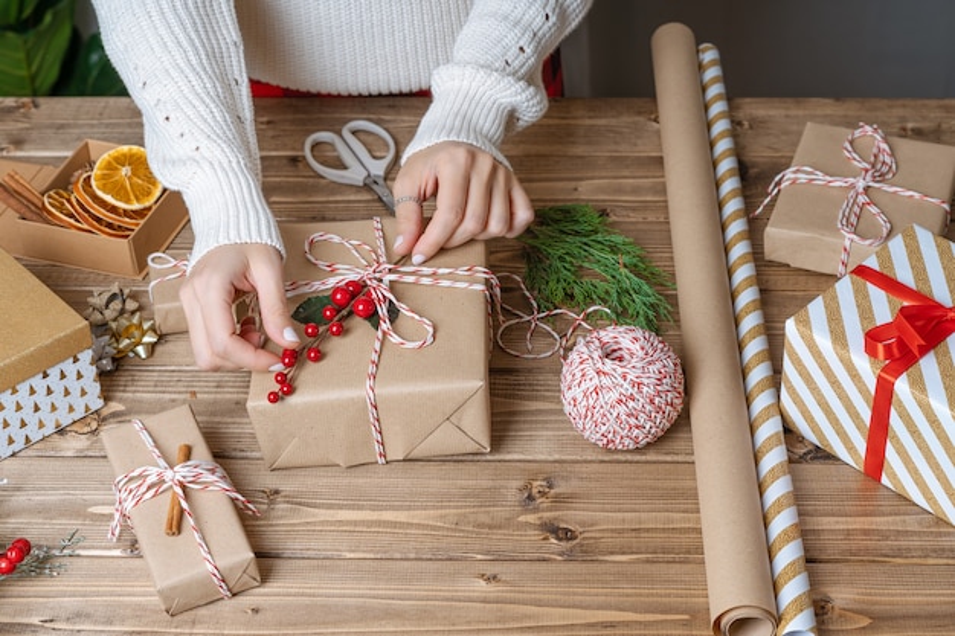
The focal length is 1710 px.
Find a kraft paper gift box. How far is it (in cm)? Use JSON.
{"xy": [403, 380], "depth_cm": 124.0}
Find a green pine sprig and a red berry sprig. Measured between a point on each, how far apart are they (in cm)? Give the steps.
Green pine sprig: pixel (592, 267), depth ≈ 139.7 cm
Red berry sprig: pixel (318, 333), depth ≈ 126.9 cm
Gap in the image plane ≈ 21.9 cm
Depth gap = 139.7 - 126.9 = 12.8 cm
Distance = √(gap in the image plane² + depth gap²) = √(21.9² + 12.8²) = 25.4 cm
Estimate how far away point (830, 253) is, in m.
1.37
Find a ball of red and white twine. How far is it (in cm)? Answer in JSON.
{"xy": [607, 375], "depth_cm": 123.0}
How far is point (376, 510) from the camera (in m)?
1.25
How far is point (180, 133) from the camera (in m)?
1.35
